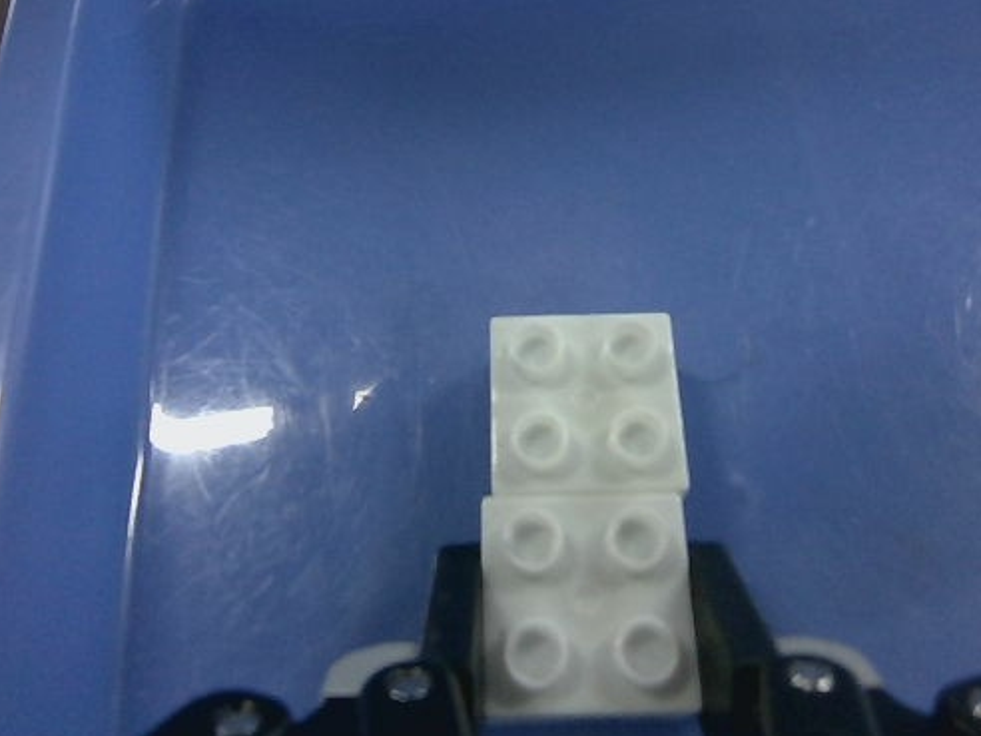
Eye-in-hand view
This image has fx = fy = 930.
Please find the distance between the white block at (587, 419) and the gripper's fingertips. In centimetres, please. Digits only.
3.3
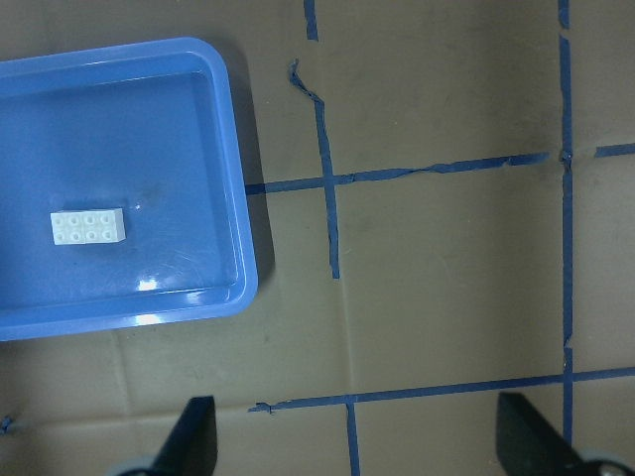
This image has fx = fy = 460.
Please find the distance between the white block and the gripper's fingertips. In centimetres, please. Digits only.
38.9
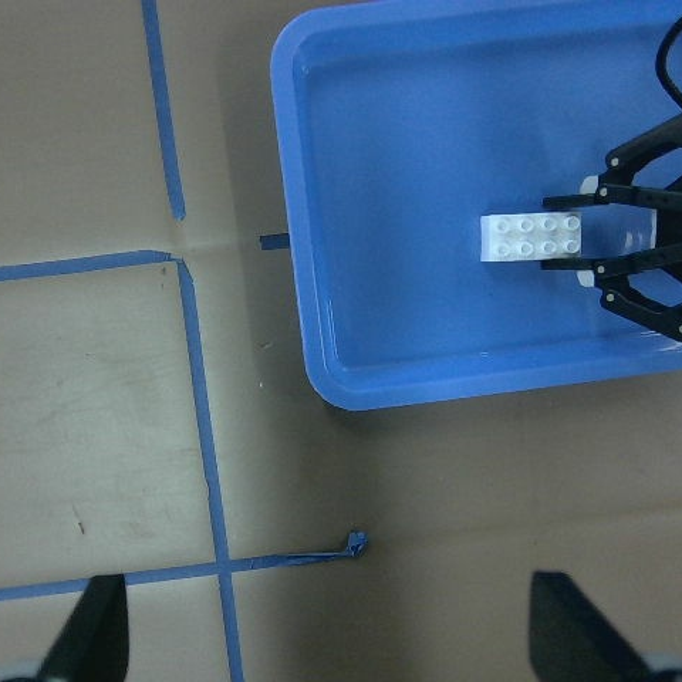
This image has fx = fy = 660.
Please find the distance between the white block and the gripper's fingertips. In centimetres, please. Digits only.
35.7
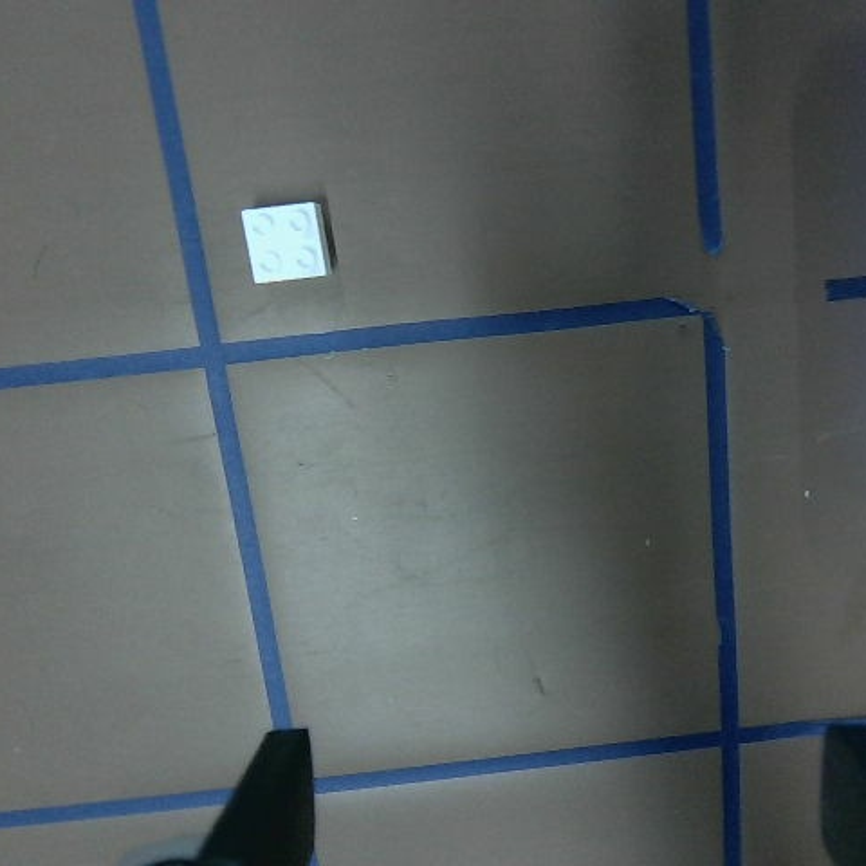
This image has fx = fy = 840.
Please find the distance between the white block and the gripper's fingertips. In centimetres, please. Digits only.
27.6
